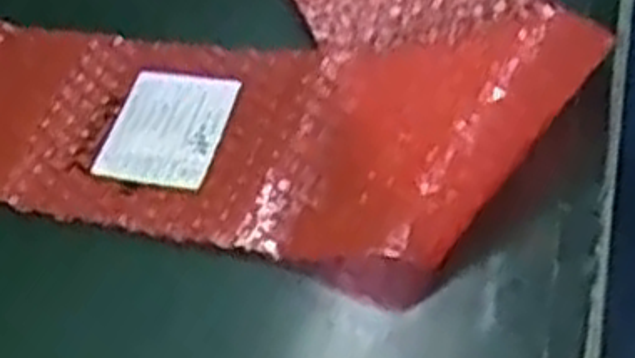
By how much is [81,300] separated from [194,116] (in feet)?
0.359

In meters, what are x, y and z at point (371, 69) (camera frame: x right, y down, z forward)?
(0.025, -0.050, 0.547)

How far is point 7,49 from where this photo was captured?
0.586 m

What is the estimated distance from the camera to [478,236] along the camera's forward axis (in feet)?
1.804

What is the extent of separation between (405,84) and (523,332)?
0.126 meters

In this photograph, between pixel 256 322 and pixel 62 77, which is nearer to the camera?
pixel 256 322

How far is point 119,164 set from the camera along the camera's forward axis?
0.527 m

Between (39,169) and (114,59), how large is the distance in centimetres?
8.2

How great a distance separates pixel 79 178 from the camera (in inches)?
20.48

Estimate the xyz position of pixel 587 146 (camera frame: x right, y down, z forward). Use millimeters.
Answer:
(119, -15, 541)

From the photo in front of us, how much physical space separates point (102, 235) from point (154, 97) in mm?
85

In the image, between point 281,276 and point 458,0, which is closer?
point 281,276

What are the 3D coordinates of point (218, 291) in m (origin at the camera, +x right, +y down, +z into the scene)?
(-0.039, 0.045, 0.474)

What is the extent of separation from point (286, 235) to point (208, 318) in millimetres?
50

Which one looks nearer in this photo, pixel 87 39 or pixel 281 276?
pixel 281 276

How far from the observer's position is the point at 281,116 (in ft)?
1.770

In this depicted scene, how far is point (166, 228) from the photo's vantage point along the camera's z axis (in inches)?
19.52

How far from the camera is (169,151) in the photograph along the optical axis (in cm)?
53.0

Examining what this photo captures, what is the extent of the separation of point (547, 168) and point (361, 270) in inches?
4.27

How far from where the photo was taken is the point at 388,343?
0.465 meters

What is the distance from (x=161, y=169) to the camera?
1.718 ft
